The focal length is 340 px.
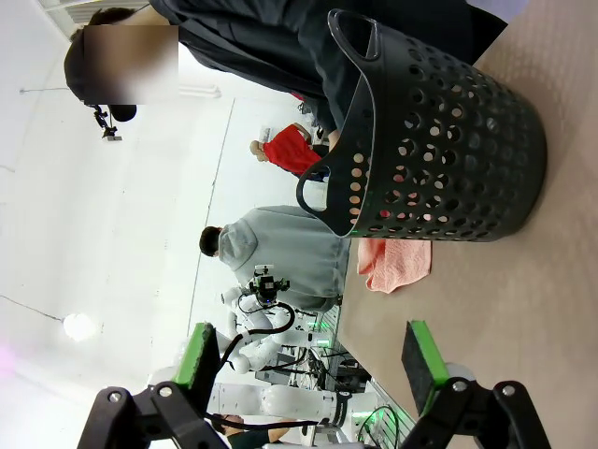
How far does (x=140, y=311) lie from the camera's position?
4337mm

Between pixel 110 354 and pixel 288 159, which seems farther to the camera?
pixel 110 354

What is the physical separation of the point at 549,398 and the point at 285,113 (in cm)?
499.4

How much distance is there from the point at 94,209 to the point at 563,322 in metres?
5.242

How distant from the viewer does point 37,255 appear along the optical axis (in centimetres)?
387.4

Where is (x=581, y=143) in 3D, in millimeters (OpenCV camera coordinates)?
(269, -83, 235)

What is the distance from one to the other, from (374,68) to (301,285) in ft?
5.422

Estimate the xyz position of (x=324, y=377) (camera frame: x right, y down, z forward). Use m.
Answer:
(0.164, 0.986, 2.135)

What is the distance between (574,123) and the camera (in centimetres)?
24.5

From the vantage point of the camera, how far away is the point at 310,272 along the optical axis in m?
1.823

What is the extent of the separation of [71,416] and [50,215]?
2.855m

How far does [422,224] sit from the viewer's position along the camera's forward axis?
31.6 centimetres

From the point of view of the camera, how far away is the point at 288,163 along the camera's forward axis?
3357 mm

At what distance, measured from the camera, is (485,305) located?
376 millimetres

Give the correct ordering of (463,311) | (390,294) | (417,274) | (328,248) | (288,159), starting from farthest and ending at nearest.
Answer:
1. (288,159)
2. (328,248)
3. (390,294)
4. (417,274)
5. (463,311)

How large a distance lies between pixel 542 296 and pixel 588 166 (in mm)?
135

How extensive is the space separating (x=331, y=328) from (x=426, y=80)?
7.017 feet

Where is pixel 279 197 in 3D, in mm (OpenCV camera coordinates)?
(-289, -467, 4770)

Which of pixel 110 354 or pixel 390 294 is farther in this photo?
pixel 110 354

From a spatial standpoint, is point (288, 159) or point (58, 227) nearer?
point (288, 159)

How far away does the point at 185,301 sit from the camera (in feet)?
14.680

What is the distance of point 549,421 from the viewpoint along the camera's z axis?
20.9 centimetres

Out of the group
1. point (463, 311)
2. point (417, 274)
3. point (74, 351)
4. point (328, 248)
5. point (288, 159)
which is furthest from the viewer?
point (74, 351)
